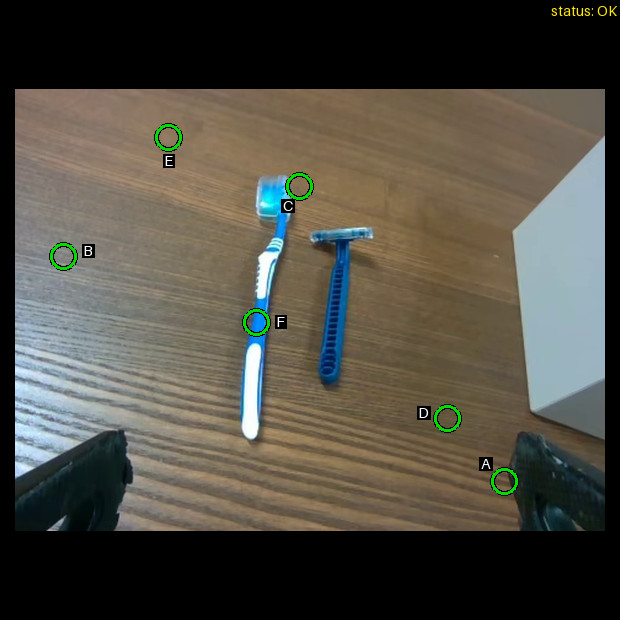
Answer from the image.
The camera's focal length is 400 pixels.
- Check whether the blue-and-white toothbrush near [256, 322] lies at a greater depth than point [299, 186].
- no
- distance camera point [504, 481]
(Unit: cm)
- Maybe 22.4 cm.
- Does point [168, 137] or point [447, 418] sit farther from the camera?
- I'd go with point [168, 137].
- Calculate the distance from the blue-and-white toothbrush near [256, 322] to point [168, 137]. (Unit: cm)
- approx 18.0 cm
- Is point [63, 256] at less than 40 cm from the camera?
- yes
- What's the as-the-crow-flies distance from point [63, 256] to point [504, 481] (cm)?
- That's roughly 28.2 cm.
